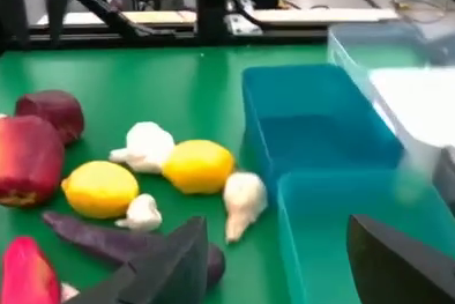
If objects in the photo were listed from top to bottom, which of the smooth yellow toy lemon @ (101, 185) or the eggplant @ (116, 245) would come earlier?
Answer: The smooth yellow toy lemon.
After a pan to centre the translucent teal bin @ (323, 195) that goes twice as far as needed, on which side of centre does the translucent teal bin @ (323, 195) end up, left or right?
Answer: Left.
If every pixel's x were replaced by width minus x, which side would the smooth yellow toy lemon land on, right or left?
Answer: Right.
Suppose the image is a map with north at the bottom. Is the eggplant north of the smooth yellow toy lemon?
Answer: Yes.
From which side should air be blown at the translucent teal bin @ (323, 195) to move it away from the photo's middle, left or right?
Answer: Left.
